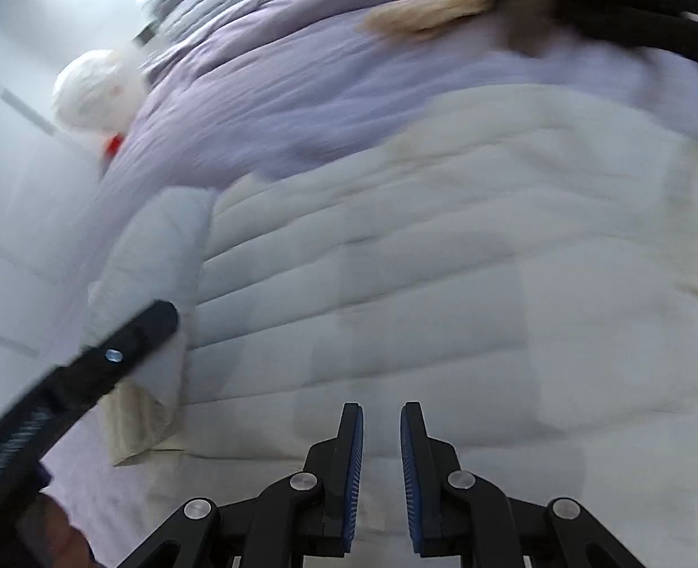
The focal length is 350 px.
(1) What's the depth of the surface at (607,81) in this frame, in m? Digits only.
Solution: 0.198
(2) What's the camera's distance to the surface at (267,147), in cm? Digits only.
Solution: 37.4
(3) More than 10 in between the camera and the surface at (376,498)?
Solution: No.
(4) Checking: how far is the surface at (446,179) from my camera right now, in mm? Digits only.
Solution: 208
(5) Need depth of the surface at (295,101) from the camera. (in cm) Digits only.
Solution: 42.5
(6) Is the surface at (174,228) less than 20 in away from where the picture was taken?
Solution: Yes.
